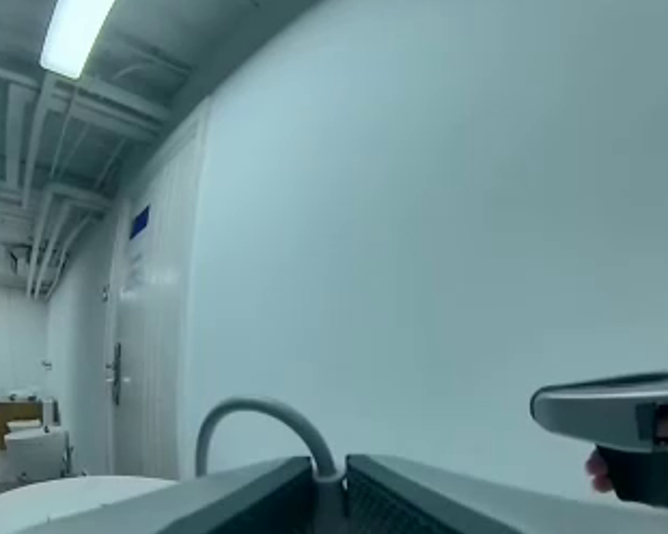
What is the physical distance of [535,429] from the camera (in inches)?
14.23

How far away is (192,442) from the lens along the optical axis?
0.85m

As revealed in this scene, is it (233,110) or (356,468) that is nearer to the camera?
(356,468)

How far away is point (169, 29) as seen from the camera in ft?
4.01

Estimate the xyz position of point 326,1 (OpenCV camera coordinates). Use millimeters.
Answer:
(-18, -803, 844)

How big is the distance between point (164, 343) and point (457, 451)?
1036mm

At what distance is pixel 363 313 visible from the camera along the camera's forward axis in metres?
0.57

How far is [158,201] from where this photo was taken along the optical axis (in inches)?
53.79

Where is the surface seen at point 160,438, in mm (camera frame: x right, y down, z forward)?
(-636, 620, 1006)

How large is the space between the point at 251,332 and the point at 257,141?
542mm

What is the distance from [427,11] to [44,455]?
4.09 m

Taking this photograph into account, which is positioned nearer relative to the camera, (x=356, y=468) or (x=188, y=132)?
(x=356, y=468)

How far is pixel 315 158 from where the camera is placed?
2.384 feet

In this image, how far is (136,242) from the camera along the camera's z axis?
1489 millimetres

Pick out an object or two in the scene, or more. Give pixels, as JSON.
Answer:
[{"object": "thin pale grey cord", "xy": [302, 423]}]

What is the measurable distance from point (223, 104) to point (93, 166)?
58.35 inches

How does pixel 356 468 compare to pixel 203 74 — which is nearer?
pixel 356 468

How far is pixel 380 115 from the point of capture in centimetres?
63.1
